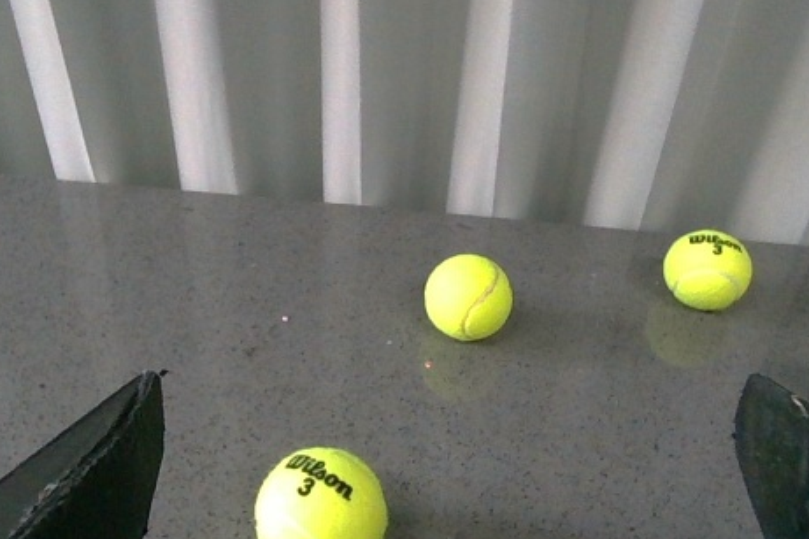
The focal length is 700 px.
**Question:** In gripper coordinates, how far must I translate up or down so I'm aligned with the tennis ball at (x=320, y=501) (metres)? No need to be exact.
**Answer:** 0.20 metres down.

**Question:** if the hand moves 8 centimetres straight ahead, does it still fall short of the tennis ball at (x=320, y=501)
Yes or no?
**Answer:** Yes.

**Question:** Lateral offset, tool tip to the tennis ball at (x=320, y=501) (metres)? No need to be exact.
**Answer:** 0.04 metres to the left.

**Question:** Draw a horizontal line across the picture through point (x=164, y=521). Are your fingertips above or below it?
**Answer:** Above.

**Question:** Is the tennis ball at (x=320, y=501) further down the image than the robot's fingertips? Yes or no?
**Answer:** Yes.

